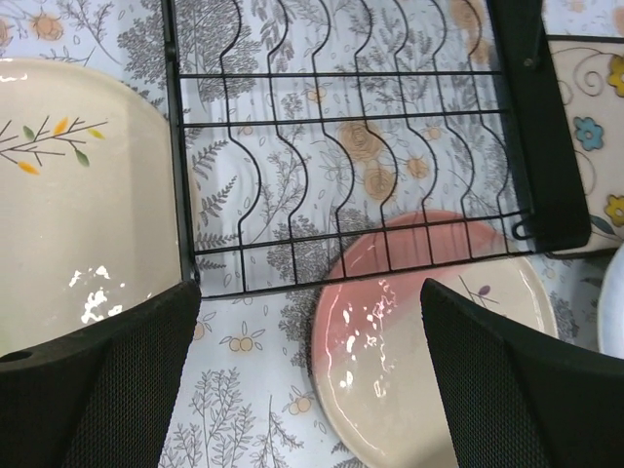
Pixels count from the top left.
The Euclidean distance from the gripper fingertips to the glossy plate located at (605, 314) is 288 mm.
